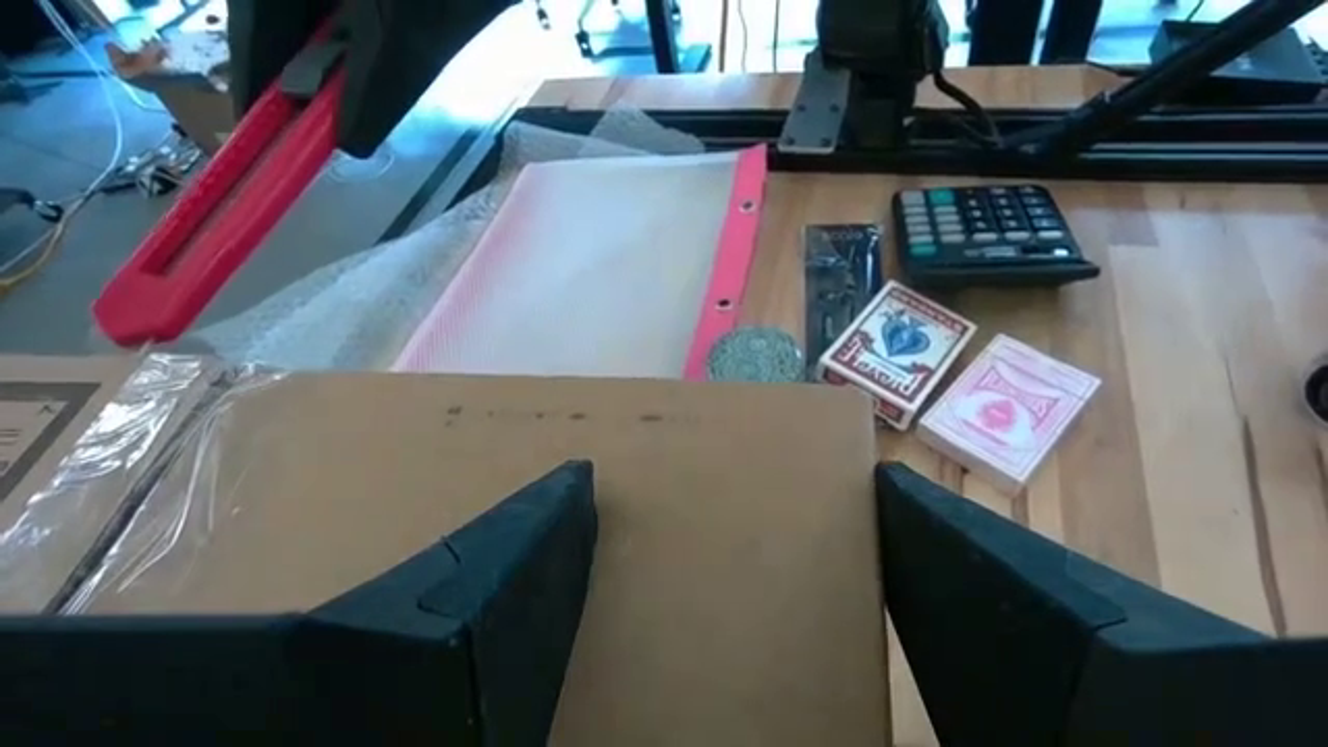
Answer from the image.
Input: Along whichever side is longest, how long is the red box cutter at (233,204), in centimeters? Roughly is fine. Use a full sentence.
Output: The longest measurement of the red box cutter at (233,204) is around 9cm.
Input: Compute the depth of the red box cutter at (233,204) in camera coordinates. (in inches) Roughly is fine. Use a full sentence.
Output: The camera sees the red box cutter at (233,204) at a depth of 6in.
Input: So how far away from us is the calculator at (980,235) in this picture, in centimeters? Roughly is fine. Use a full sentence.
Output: The z-distance from the camera to the calculator at (980,235) is 49cm.
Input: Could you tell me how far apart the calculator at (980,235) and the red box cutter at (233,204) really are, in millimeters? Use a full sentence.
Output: The direct distance between the calculator at (980,235) and the red box cutter at (233,204) works out to 470mm.
